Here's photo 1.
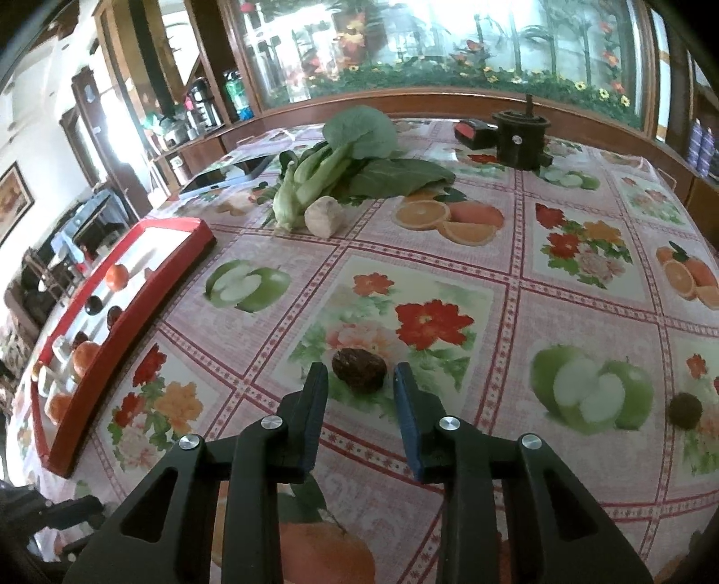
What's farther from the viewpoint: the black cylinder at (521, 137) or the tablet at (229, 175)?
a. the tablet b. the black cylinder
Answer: a
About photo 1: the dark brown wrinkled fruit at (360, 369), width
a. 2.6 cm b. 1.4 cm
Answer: a
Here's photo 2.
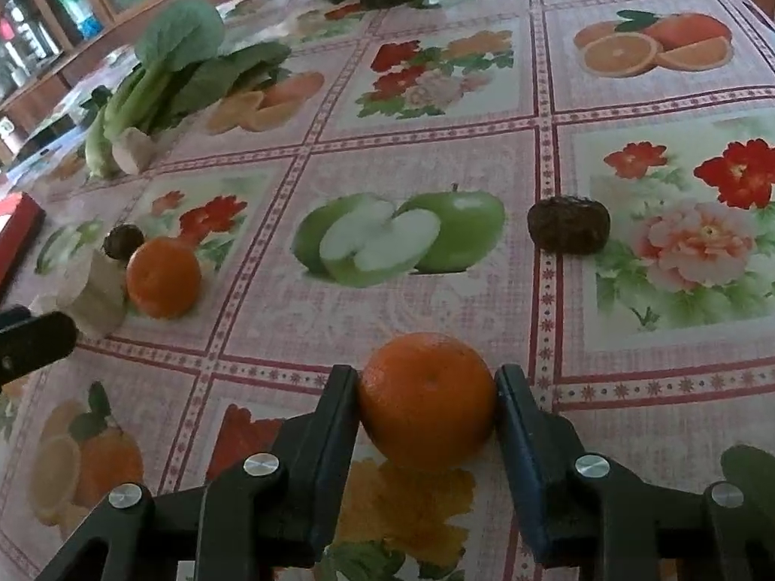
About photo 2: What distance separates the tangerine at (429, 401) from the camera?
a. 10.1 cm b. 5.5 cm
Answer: a
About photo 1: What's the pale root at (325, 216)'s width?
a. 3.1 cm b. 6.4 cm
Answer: a
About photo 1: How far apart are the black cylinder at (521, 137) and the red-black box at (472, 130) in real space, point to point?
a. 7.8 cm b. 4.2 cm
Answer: a
